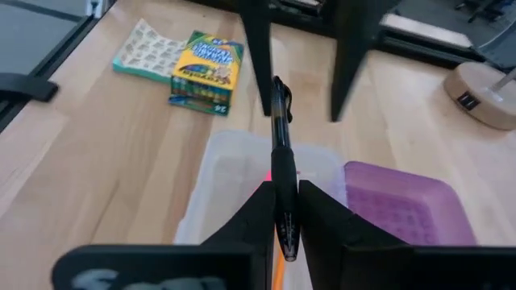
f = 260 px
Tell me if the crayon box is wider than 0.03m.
yes
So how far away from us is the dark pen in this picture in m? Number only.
0.106
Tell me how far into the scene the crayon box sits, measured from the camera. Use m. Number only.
0.306
